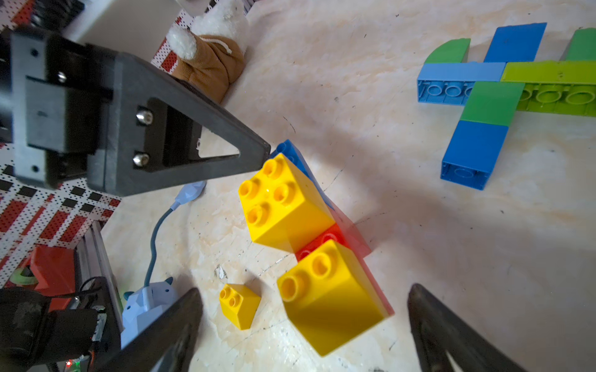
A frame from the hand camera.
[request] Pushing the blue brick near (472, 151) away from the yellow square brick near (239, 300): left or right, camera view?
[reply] Right.
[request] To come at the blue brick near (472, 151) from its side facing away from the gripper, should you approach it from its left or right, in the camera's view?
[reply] Right.
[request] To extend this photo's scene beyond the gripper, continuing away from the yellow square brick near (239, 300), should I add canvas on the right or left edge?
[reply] Right.
